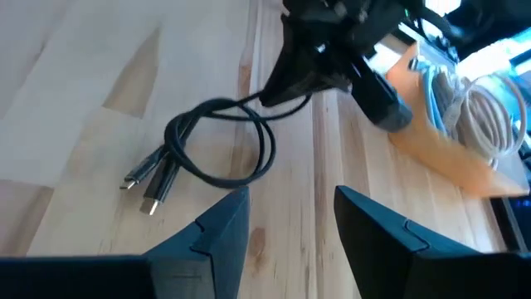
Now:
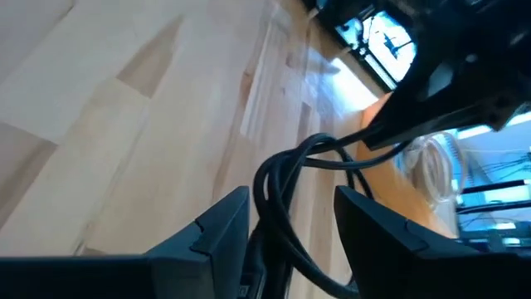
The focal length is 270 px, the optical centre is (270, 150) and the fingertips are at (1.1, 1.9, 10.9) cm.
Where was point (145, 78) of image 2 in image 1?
[133, 98]
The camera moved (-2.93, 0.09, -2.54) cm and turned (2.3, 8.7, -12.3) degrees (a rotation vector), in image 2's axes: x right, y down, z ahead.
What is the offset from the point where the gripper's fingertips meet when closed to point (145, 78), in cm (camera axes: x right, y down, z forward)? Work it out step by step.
In image 1: (133, 98)
Lens distortion: small
Corrected for the turn = (133, 98) rotated by (-2.3, -8.7, 12.3) degrees = (94, 70)
Shift in x = 94 - 145 = -51 px
Pixels from centre = 94 - 270 = -176 px
Depth = (focal length * move right - pixels from centre * move ahead) / shift = (270 * (-2.93) - (-176) * (-2.54)) / (-51) = (-791.1 - 447.04) / (-51) = -1238.14 / (-51) = 24.3 cm
Right of the camera ≈ -11.4 cm
Down from the camera ≈ -6.5 cm
From the fingertips = (right, down, depth) - fingertips = (-11.4, -6.5, 24.3) - (1.1, 1.9, 10.9) = (-12.5, -8.4, 13.4) cm
If I closed now, would that point be between the fingertips? no
